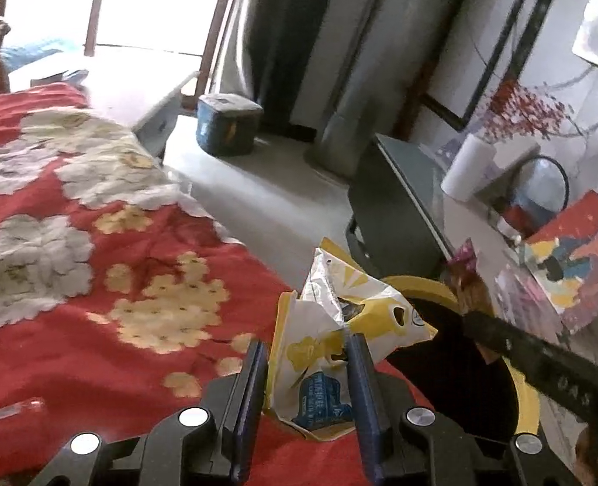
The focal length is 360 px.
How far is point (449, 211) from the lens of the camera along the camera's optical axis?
89.5cm

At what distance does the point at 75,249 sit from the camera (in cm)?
22.8

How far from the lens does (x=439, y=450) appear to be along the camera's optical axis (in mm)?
60

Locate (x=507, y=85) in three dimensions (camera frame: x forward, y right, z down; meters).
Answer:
(1.047, 0.741, -0.576)

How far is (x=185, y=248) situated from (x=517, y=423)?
0.403 m

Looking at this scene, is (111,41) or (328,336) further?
(111,41)

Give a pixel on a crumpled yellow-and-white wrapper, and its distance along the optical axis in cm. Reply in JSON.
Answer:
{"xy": [337, 325], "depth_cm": 13.2}

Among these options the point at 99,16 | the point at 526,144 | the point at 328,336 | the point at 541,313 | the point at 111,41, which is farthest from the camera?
the point at 111,41

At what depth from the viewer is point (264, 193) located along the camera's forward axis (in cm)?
153.0

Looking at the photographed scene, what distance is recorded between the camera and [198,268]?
25.5 cm

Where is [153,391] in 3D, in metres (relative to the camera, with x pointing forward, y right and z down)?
(0.175, -0.081, 0.081)

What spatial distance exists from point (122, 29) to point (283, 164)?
4.564ft

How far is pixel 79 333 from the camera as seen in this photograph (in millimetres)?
185

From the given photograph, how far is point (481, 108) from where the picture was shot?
4.131 ft

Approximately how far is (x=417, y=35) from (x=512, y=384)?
63.01 inches

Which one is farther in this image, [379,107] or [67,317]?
[379,107]

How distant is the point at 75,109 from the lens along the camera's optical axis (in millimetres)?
406

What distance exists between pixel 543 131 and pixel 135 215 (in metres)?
0.985
